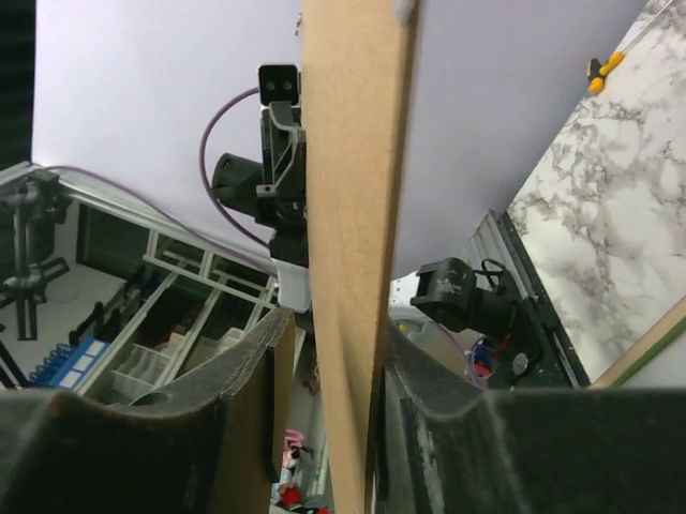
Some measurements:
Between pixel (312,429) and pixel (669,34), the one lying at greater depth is pixel (312,429).
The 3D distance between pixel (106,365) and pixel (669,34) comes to 247.1cm.
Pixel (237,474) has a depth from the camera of 6.9cm.
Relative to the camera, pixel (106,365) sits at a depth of 216.4cm.
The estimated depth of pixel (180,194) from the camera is 87.2cm.
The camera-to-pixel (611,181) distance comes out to 52.0cm.
